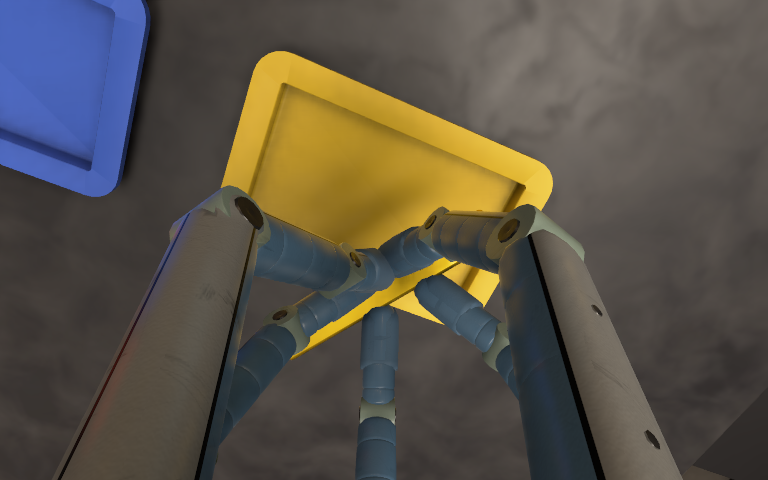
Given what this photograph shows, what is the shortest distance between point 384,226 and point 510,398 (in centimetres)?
14.7

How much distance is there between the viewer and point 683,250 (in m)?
0.247

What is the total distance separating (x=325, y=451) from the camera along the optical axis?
309 mm

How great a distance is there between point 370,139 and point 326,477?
24.5 centimetres

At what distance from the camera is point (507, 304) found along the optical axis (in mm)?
74

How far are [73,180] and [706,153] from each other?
0.317 m

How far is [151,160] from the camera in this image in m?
0.228

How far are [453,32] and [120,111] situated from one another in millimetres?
158

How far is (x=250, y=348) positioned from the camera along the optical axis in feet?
0.442

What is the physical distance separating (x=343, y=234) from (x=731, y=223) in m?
0.210

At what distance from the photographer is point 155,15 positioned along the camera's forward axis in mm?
202

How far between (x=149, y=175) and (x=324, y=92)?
10.5 centimetres

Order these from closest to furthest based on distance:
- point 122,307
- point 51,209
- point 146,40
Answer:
point 146,40 < point 51,209 < point 122,307

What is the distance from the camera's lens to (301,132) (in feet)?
0.719

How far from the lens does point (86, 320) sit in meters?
0.267

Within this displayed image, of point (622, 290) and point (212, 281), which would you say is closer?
point (212, 281)

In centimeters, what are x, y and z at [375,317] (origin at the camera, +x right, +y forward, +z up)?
(-0.3, 17.2, -3.0)

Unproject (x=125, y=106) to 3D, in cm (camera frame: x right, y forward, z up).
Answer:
(-11.9, 20.4, 6.1)

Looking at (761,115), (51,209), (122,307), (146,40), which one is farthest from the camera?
(122,307)

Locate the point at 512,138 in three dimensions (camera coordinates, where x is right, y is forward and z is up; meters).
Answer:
(0.065, 0.223, 0.051)

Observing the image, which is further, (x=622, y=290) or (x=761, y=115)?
(x=622, y=290)

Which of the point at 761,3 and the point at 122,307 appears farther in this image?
the point at 122,307

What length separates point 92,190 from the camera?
8.67 inches
